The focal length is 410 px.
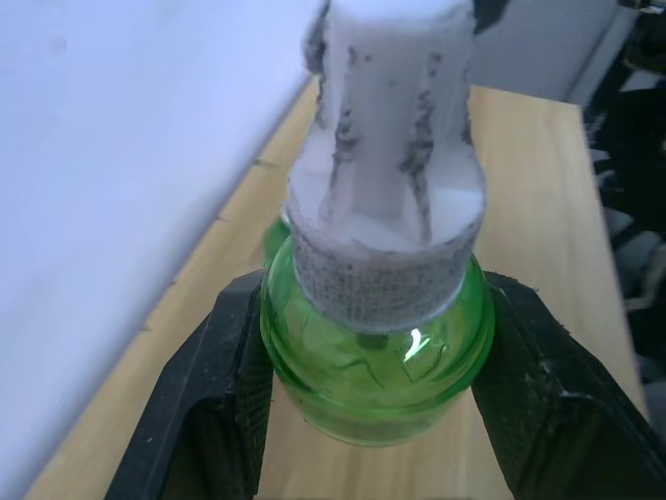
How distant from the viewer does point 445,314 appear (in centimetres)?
6.7

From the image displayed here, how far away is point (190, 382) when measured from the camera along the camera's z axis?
0.198 ft

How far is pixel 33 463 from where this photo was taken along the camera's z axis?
23.0 centimetres

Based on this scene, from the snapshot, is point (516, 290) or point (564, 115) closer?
point (516, 290)

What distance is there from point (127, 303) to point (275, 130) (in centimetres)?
25.5

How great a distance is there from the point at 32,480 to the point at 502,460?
26.8 cm

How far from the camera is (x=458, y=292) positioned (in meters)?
0.066

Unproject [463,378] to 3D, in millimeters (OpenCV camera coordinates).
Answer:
(23, 22, 69)

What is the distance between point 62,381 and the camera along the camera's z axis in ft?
0.788

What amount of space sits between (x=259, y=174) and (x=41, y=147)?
194mm

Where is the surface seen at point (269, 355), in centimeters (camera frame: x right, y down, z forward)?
(-1.1, 2.0, 7.6)

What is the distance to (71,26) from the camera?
0.192m

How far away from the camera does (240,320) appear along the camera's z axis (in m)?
0.069

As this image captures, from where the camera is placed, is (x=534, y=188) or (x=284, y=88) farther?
(x=284, y=88)

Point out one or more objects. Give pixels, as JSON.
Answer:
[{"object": "white screw cap", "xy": [391, 157]}]

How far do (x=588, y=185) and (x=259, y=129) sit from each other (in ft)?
1.039

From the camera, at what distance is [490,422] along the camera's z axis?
0.250 feet

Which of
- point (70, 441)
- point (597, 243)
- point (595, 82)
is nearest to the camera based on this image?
point (70, 441)
